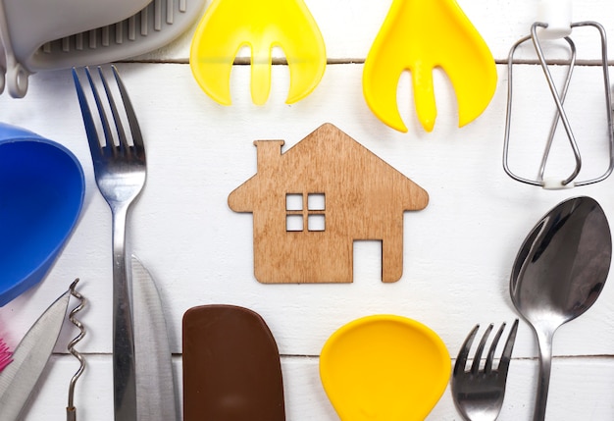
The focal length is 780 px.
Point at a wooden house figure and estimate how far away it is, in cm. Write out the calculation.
Position in the image: (323, 208)
Edge pixels: (230, 208), (427, 200)
Apparent size = √((427 - 230)² + (208 - 200)²) = 197 px
True size ≈ 9.3 cm
Depth = focal length × true size / apparent size = 780 × 9.3 / 197 = 36.8 cm
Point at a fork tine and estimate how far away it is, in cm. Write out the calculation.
Position in the image: (130, 115)
Edge pixels: (114, 66), (143, 157)
Apparent size = √((143 - 114)² + (157 - 66)²) = 96 px
True size ≈ 4.5 cm
Depth = focal length × true size / apparent size = 780 × 4.5 / 96 = 36.6 cm
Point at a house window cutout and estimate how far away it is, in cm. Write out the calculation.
Position in the image: (305, 214)
Edge pixels: (285, 214), (325, 209)
Apparent size = √((325 - 285)² + (214 - 209)²) = 40 px
True size ≈ 1.9 cm
Depth = focal length × true size / apparent size = 780 × 1.9 / 40 = 37.0 cm
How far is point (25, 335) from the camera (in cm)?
37.2
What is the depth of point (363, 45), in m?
0.37
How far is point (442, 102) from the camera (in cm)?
37.2
